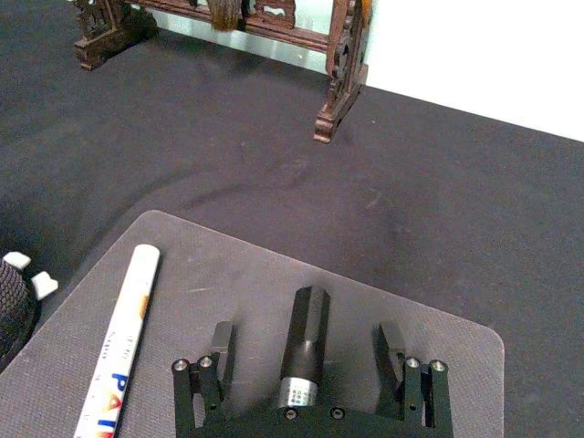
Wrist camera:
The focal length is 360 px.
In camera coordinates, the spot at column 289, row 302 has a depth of 20 cm.
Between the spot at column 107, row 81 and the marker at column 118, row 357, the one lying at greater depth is the spot at column 107, row 81.
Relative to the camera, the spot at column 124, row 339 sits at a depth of 17 cm.
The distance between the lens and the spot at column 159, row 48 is 38 cm.
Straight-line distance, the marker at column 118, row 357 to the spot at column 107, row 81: 28 cm.
